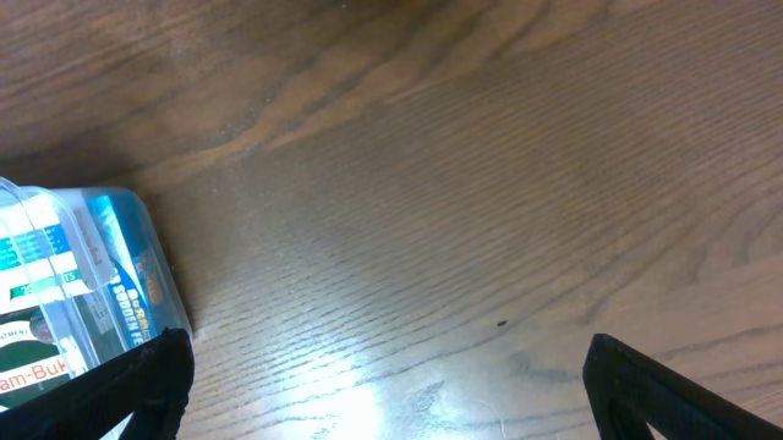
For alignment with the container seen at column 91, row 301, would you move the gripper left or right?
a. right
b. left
b
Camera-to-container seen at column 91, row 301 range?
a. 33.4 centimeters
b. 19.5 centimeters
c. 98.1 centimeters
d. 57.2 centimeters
b
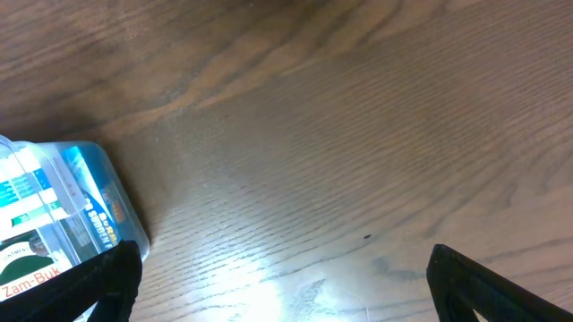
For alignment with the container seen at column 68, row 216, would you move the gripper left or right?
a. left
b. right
a
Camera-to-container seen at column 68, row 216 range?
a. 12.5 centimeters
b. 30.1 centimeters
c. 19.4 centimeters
c
